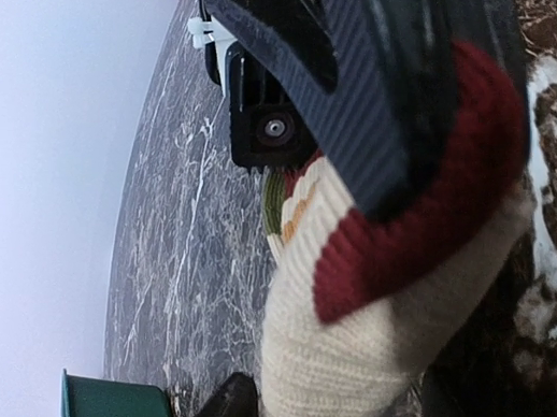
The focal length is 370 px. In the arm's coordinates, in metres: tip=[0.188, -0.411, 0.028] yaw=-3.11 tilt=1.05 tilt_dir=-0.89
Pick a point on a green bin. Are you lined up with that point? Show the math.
Green bin: pixel (105, 414)
Spot straight below the gripper: (392, 377)
Error right in the picture ≈ -0.205 m
Error up in the picture ≈ -0.060 m
Picture right, in the arm's axes = (cos(yaw), sin(yaw)) = (cos(-3.11), sin(-3.11)) = (-1.000, -0.032)
Picture up, in the arm's axes = (-sin(yaw), cos(yaw)) = (0.032, -1.000)
Move = error right × picture right + error up × picture up = -0.205 × (-1.000, -0.032) + (-0.060) × (0.032, -1.000) = (0.203, 0.067) m
Target = tip + move = (0.188, -0.411) + (0.203, 0.067) = (0.391, -0.344) m
Length of the move = √(0.203² + 0.067²) = 0.214 m
Lined up (within 0.02 m)? 0.214 ≥ 0.02, so no
